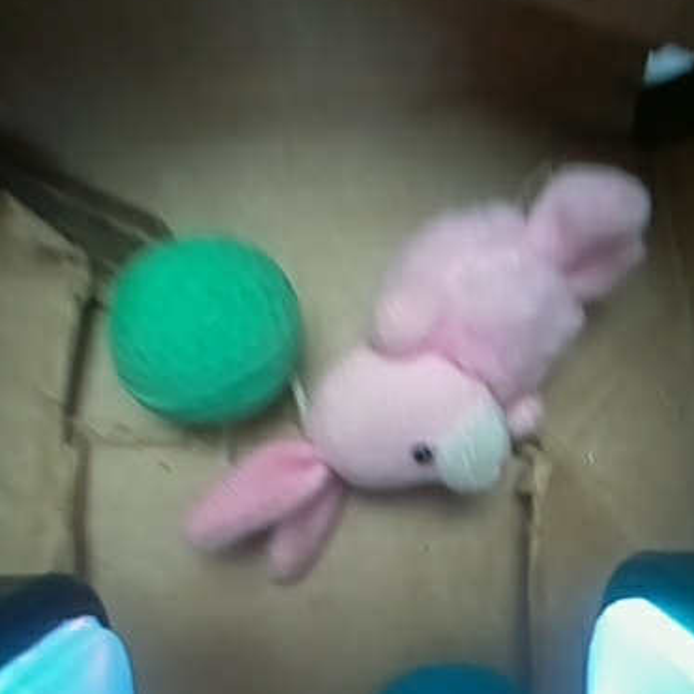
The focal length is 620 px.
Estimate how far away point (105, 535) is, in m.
0.141
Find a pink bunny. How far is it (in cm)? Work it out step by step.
Location: (479, 311)
Edges: (277, 578), (609, 169)
Size in the image = sqrt((609 - 277)**2 + (578 - 169)**2) = 527 px
Actual size ~ 10.7 cm
Distance = focal length * actual size / size in the image = 620 * 10.7 / 527 = 12.6 cm
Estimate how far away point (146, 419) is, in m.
0.145
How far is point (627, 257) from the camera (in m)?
0.118
